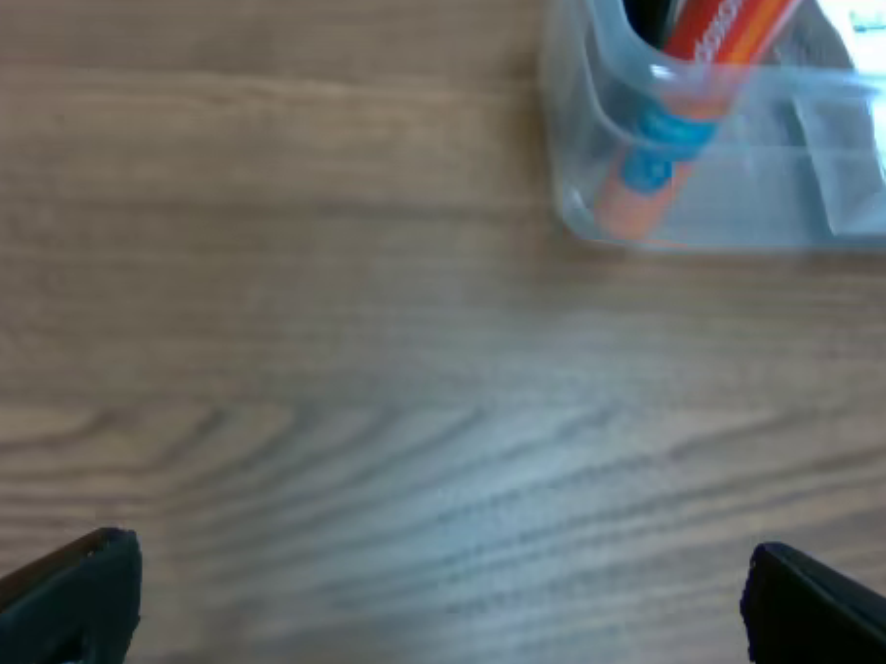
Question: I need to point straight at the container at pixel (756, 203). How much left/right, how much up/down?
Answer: The in-plane displacement between the gripper axis and the container amounts to 0.141m right and 0.004m up.

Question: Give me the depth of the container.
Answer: The distance between the lens and the container is 0.281m.

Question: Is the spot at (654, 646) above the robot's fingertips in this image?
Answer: No.

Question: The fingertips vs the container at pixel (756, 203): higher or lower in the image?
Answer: The fingertips are lower in the image.

